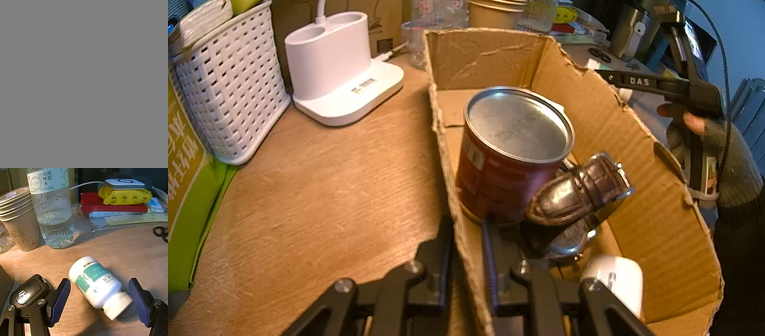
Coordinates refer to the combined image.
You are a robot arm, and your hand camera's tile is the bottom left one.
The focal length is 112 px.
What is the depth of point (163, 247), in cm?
20.7
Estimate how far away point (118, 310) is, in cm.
9.6
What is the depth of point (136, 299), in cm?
8.9
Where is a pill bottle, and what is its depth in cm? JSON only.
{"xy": [99, 285], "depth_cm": 10.8}
